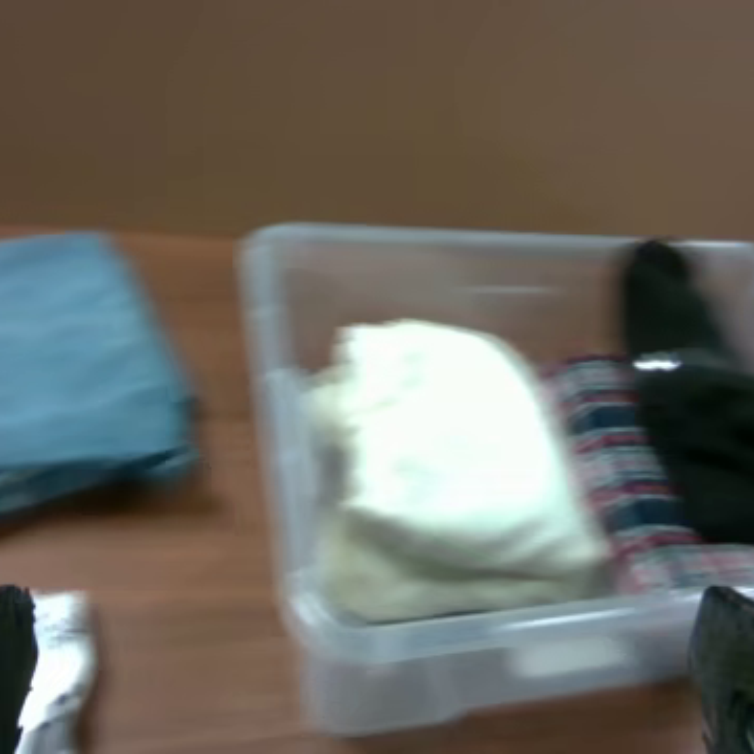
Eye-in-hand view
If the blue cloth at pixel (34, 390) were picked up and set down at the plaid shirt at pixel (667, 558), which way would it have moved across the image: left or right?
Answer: right
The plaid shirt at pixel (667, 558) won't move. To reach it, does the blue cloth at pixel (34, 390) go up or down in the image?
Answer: down
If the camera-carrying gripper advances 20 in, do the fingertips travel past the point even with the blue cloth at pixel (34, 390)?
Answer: Yep.
